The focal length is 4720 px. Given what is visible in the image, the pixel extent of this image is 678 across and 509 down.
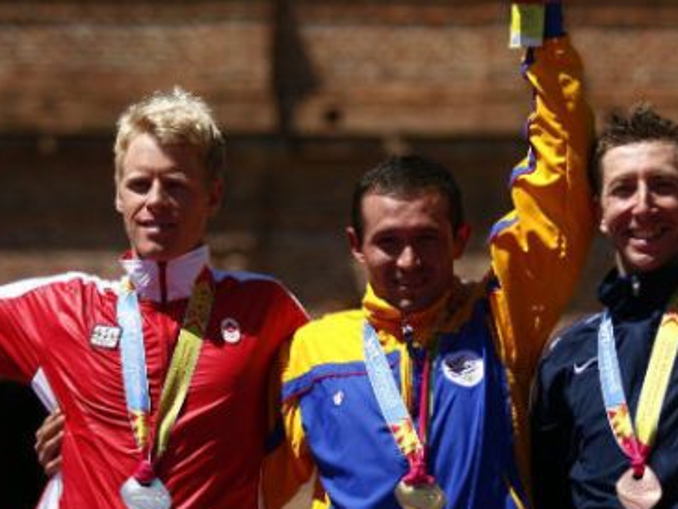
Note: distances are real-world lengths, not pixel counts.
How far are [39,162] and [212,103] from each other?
1.51 metres

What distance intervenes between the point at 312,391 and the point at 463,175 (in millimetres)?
25994

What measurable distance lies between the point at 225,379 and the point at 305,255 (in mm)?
26224

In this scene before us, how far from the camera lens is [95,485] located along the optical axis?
12.1m

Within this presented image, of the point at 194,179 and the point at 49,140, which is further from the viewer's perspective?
the point at 49,140

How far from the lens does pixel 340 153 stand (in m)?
38.4

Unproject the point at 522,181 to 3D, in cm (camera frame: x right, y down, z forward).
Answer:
(46, -18, 1186)

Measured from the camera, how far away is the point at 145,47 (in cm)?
3878

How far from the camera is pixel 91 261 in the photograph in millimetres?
38402

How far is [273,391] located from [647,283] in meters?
1.05

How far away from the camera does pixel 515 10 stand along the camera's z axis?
11826 millimetres

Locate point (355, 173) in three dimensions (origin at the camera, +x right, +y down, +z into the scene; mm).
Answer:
(137, -664, 38754)

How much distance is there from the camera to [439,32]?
38.8 m

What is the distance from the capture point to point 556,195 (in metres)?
11.8

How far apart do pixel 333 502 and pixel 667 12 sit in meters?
27.1

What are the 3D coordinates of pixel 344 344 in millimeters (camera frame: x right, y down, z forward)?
(14, 229, 11969)

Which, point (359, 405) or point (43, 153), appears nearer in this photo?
point (359, 405)

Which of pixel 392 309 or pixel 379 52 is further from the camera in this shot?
pixel 379 52

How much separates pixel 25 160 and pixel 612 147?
26.9 metres

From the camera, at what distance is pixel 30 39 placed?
1541 inches

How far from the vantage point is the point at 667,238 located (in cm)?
1191
